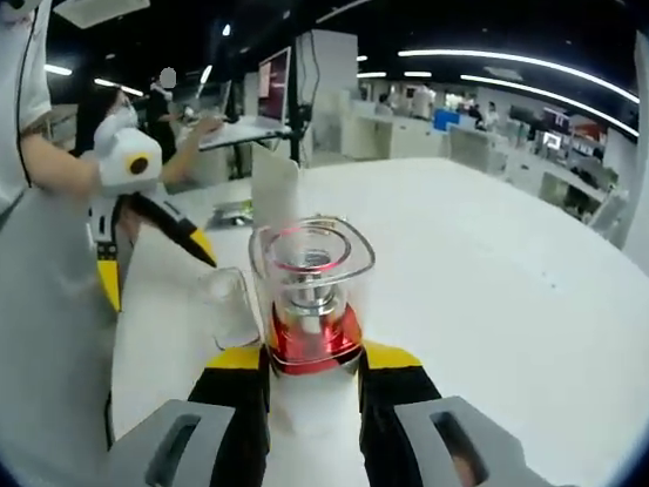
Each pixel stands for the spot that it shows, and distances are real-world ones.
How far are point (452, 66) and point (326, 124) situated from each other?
338.3cm

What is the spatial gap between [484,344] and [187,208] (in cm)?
60.7

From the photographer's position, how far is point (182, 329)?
23.5 cm

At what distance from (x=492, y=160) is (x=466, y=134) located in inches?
11.16

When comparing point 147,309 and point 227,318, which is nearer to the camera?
point 227,318

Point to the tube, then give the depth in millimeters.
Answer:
(274, 194), 107 millimeters

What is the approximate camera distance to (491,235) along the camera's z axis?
425mm

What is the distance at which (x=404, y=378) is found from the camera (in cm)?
7.6

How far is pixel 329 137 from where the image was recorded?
3.833m

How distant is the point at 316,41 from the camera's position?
3.360m

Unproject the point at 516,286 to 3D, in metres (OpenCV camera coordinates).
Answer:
(0.295, 0.069, 0.293)

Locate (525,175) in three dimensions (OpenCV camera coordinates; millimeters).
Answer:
(1715, -557, 1545)

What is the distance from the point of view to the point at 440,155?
2.284 m

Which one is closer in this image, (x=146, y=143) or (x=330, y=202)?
(x=146, y=143)

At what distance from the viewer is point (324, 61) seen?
3.597 metres

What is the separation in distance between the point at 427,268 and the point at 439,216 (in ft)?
0.655

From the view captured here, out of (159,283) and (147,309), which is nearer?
(147,309)

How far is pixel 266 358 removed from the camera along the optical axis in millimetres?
98
